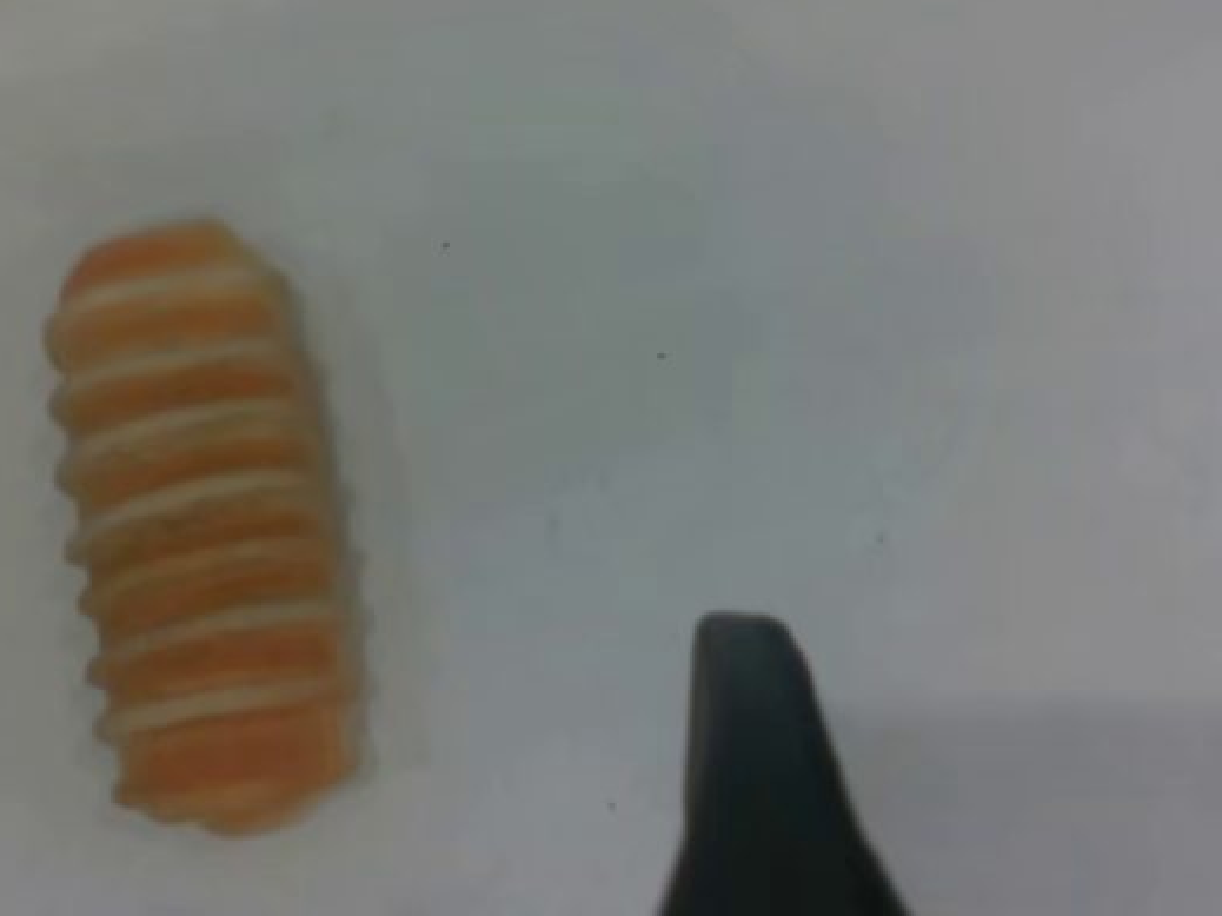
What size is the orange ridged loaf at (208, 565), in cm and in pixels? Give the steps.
Physical size ≈ 14.8 cm
Endpoints: (165, 223), (243, 833)
Apparent size = sqrt((243 - 165)^2 + (833 - 223)^2) = 615 px
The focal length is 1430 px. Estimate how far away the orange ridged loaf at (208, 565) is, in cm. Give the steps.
Distance = focal length * physical size / apparent size = 1430 * 14.8 / 615 = 34.4 cm
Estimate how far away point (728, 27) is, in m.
0.388
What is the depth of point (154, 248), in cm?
35.7
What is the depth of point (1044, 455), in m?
0.337
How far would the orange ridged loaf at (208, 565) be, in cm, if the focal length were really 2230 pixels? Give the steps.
Distance = focal length * physical size / apparent size = 2230 * 14.8 / 615 = 53.7 cm
